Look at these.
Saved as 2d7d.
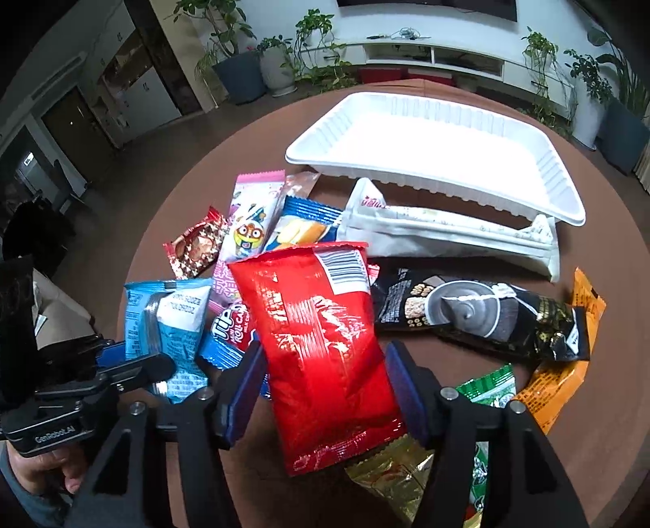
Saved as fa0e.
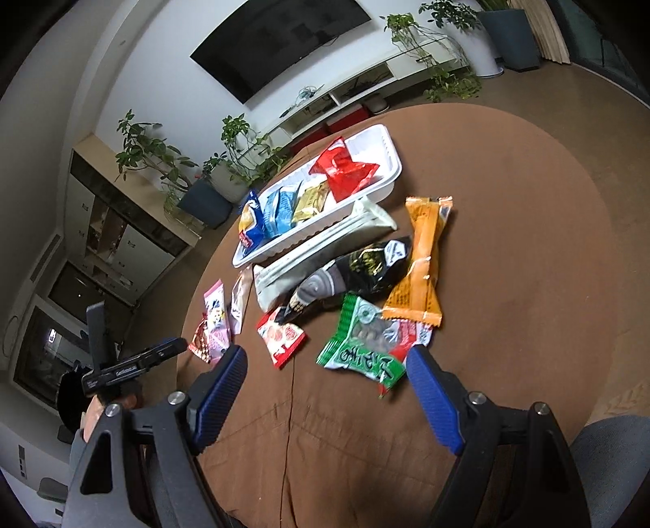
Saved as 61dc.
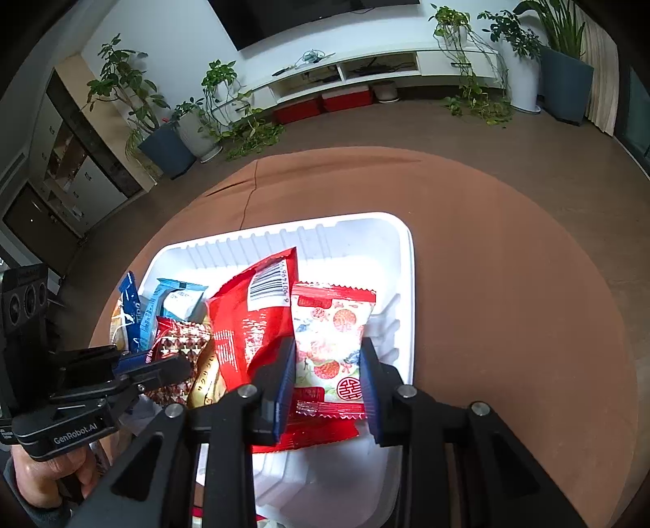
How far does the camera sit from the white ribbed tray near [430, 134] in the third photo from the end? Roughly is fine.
It's 24 cm away.
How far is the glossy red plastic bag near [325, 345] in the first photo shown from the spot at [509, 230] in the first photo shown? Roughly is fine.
Somewhere around 13 cm.
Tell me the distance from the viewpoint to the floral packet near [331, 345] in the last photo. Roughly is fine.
Around 11 cm.
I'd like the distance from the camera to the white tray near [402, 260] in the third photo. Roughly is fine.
Depth: 15 cm.
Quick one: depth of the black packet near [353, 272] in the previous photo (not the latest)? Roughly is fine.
About 21 cm.
